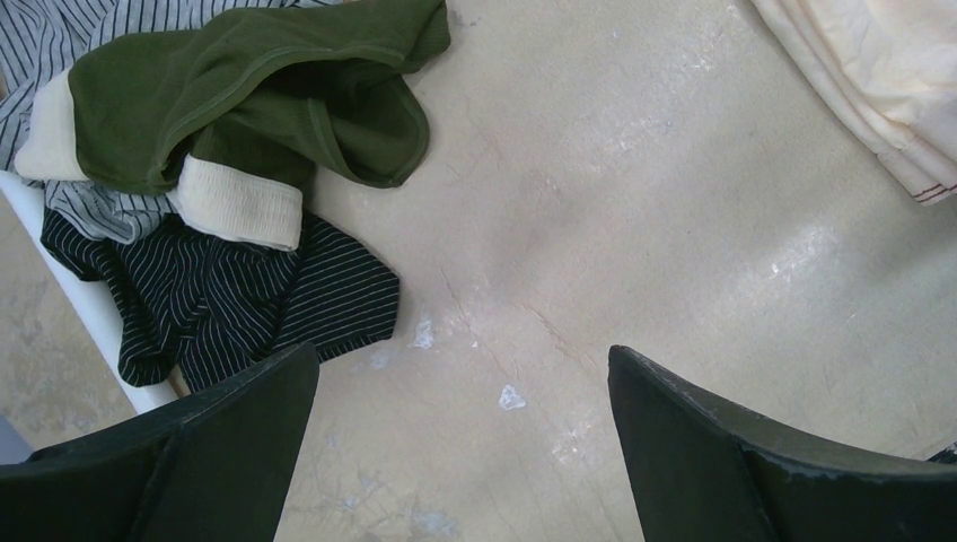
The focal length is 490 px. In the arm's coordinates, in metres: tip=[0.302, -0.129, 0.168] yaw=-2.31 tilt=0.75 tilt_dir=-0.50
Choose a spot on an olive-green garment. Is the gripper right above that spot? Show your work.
Olive-green garment: at (270, 93)
Where the gripper would land: (527, 285)
Offset right in the image ≈ -0.123 m
Offset up in the image ≈ 0.104 m
Image right, in the arm's axes = (cos(yaw), sin(yaw)) = (cos(-2.31), sin(-2.31)) = (-0.674, -0.739)
Image up, in the arm's axes = (-sin(yaw), cos(yaw)) = (0.739, -0.674)
Move = offset right × image right + offset up × image up = -0.123 × (-0.674, -0.739) + 0.104 × (0.739, -0.674) = (0.160, 0.021) m
Target = tip + move = (0.302, -0.129) + (0.160, 0.021) = (0.462, -0.108) m
Distance to move = √(0.160² + 0.021²) = 0.161 m
Lined up (within 0.02 m)? 0.161 ≥ 0.02, so no
